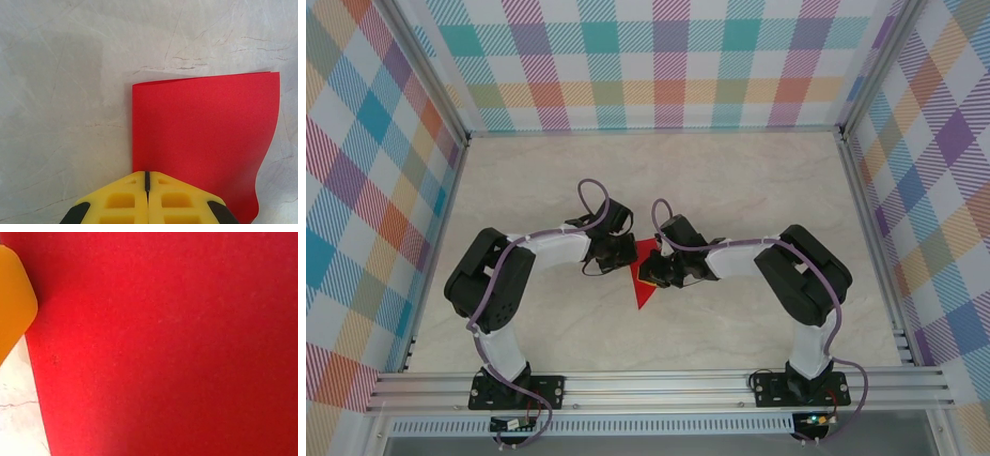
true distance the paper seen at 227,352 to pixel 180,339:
0.8 cm
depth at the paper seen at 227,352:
6.5 cm
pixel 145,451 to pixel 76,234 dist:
4.4 cm
